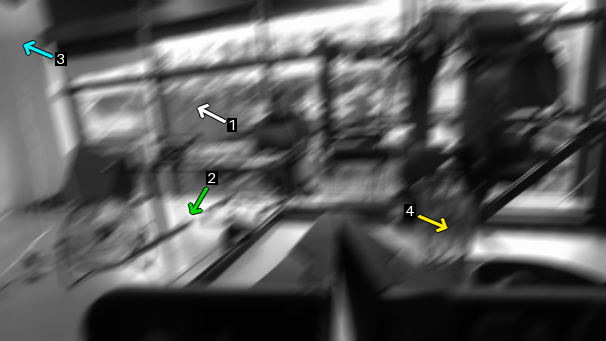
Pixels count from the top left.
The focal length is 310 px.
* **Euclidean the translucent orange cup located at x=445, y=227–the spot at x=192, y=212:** 3.20 m
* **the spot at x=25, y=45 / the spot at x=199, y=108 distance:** 2.13 m
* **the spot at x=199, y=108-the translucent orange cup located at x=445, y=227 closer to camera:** the translucent orange cup located at x=445, y=227
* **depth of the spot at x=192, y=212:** 3.29 m
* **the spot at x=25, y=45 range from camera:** 3.53 m
